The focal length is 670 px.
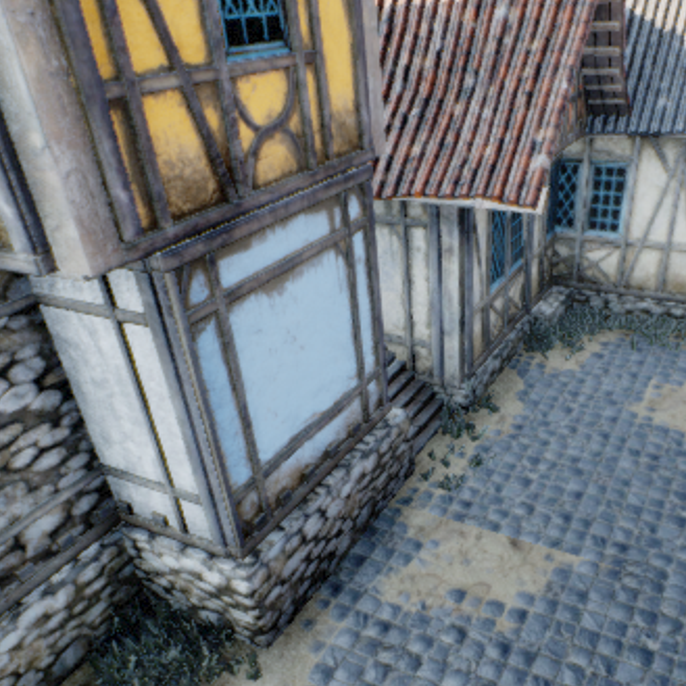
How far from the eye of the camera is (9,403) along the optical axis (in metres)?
6.09

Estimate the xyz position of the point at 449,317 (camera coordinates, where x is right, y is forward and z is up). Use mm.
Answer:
(1590, 9777, 317)

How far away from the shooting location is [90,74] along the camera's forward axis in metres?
4.63

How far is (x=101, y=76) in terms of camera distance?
4687 millimetres

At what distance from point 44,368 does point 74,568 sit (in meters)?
1.97

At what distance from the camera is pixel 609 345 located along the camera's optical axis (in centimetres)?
1181

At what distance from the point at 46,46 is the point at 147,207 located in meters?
1.08

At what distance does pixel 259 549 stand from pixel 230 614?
75cm

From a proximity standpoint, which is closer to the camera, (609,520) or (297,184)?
(297,184)

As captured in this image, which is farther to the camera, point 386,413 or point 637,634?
point 386,413

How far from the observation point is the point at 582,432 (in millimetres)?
9414

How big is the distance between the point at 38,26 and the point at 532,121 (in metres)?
5.68

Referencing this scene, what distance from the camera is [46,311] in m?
6.23

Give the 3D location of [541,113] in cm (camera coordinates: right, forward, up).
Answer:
(243, 831, 270)

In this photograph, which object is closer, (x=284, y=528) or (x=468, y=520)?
(x=284, y=528)

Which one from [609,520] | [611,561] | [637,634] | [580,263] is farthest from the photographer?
[580,263]

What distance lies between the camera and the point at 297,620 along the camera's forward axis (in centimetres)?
687

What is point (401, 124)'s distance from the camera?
9297 millimetres

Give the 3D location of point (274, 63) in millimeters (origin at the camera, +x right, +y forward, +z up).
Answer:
(-503, 6041, 2219)

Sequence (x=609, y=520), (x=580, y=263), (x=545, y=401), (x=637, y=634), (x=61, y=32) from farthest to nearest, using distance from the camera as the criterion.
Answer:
(x=580, y=263) > (x=545, y=401) > (x=609, y=520) > (x=637, y=634) > (x=61, y=32)

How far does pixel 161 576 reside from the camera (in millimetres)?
6949

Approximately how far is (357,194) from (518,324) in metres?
5.72

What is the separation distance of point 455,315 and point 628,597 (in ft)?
15.2
